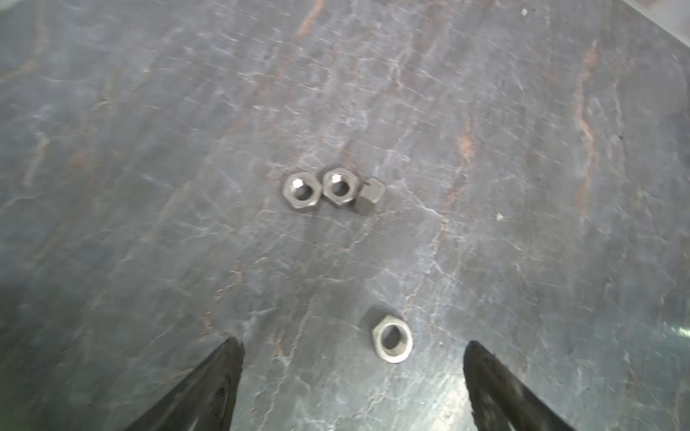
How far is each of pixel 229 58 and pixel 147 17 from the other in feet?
0.24

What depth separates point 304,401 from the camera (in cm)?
14.1

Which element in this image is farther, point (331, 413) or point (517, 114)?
point (517, 114)

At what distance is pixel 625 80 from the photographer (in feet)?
0.74

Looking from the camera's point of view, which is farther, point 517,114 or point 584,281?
point 517,114

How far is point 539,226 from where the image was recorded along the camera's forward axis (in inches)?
7.16

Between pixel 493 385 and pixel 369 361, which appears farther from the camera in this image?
pixel 369 361

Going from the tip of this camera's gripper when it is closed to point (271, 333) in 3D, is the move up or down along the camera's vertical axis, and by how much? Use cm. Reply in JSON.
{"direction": "down", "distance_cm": 1.9}

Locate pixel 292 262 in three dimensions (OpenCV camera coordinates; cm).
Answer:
(-3.8, 3.0, 15.8)

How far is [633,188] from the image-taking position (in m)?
0.20

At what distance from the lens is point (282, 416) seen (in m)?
0.14

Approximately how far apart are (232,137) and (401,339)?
0.17m

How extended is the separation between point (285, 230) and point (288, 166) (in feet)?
0.14

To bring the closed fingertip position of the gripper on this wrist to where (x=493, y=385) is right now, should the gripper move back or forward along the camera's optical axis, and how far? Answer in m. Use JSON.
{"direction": "back", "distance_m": 0.025}

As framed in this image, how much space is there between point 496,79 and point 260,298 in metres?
0.25

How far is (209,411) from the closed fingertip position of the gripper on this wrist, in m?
0.05

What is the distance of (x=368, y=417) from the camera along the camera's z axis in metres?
0.14

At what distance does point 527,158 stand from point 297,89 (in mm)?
191

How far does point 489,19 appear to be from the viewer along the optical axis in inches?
8.84

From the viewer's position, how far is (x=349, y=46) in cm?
20.1

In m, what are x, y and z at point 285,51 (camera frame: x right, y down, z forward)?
(-0.053, -0.122, 0.194)

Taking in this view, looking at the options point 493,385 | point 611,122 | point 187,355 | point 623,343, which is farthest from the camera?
point 611,122

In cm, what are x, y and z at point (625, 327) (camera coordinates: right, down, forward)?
(19.5, 7.7, 17.0)

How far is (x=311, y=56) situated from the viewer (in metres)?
0.20

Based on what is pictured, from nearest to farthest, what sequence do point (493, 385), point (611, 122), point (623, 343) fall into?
point (493, 385), point (623, 343), point (611, 122)

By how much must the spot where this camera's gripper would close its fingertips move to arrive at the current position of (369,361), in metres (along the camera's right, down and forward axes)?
(0.011, 0.036, 0.054)

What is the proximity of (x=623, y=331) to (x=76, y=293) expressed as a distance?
1.172 feet
